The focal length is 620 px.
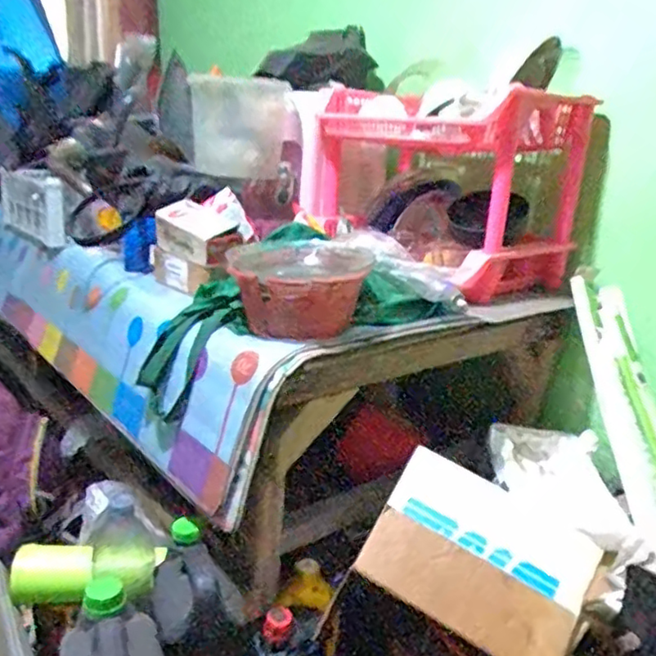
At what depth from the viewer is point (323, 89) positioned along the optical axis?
128.0cm

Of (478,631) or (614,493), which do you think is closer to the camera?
(478,631)

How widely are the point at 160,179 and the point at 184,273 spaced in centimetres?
20.4

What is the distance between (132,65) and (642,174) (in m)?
1.623

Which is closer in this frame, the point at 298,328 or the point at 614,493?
the point at 298,328

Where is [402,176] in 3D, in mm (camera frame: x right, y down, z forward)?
(152, -308, 1265)

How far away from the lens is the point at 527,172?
1165 millimetres

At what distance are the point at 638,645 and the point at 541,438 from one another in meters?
0.422

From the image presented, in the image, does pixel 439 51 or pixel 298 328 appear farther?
pixel 439 51

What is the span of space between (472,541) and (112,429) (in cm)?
71.2

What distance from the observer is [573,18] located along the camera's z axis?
68.94 inches

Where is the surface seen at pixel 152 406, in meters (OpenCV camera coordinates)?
(-0.273, 0.123, 0.969)

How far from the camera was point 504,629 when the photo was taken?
29.65 inches

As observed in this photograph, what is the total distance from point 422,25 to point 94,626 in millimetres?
1720

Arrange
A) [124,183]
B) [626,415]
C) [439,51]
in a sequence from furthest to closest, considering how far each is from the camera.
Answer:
[439,51]
[124,183]
[626,415]

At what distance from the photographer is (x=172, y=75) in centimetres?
195.6

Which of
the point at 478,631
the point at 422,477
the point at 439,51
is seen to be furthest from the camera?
the point at 439,51

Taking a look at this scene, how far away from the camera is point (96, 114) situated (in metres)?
1.924

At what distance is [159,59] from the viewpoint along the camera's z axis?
194.6 cm

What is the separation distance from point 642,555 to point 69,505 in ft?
3.331

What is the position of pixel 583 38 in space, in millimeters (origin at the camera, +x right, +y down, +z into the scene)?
(723, -820, 1763)

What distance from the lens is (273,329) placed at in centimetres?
85.0

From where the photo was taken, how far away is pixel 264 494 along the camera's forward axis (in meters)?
0.847
